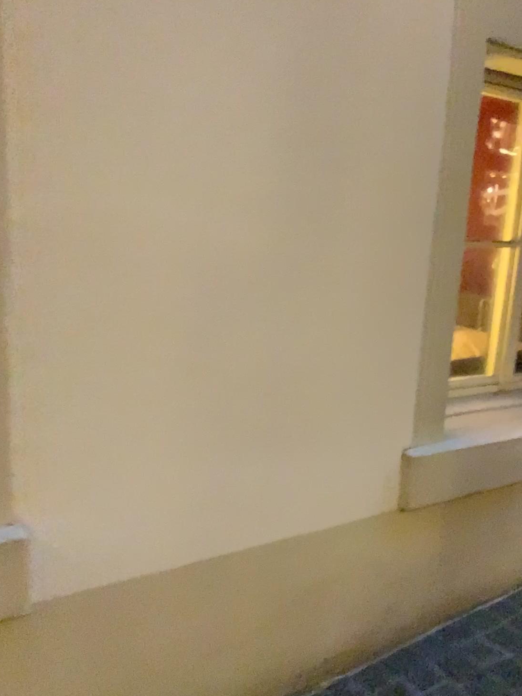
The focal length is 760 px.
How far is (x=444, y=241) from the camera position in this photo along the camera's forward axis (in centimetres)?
194

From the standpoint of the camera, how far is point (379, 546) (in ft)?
6.50

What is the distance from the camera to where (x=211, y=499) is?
5.44ft

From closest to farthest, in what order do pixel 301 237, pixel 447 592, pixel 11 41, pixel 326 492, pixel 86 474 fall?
1. pixel 11 41
2. pixel 86 474
3. pixel 301 237
4. pixel 326 492
5. pixel 447 592

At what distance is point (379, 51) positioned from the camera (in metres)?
1.71

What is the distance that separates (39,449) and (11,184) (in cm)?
47

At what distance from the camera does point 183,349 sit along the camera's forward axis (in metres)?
1.56

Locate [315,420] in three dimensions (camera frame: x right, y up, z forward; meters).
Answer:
(0.13, -0.17, 1.79)

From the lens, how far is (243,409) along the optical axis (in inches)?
65.8

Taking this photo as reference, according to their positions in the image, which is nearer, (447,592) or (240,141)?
(240,141)

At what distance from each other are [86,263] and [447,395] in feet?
4.34

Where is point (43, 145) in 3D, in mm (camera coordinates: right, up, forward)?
(-371, 346, 1334)

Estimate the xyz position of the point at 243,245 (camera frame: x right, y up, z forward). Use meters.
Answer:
(-0.04, 0.21, 1.60)

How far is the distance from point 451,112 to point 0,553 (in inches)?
55.9

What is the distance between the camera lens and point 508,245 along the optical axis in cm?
247

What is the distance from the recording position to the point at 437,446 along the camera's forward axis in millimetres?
2056

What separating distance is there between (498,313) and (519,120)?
1.98 feet

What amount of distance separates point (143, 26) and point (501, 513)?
1.66 meters

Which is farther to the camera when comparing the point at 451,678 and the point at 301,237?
the point at 451,678

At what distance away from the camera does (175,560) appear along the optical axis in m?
1.63

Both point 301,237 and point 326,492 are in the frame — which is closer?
point 301,237

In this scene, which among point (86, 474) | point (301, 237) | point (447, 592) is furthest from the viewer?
point (447, 592)

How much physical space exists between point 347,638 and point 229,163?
1.25 m
